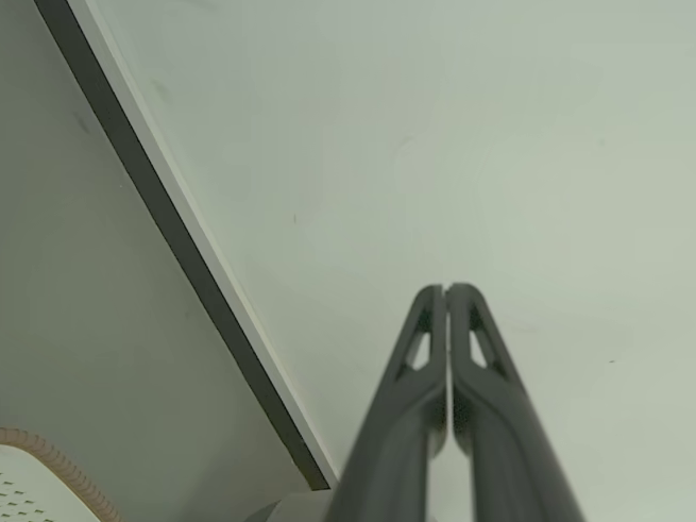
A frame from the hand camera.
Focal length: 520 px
closer to camera: the spot at pixel (209, 460) or the spot at pixel (290, 160)?
The spot at pixel (290, 160).

Depth of the spot at pixel (104, 133) from the viewer?
72.1 centimeters.

Tell me which of the spot at pixel (405, 266) and the spot at pixel (628, 191) sits nearer to the lens.
The spot at pixel (628, 191).

Given 40 centimeters, is the spot at pixel (695, 433) nearer the camera than that?
No.

Report the depth value at the spot at pixel (375, 327).
79.3 centimeters.

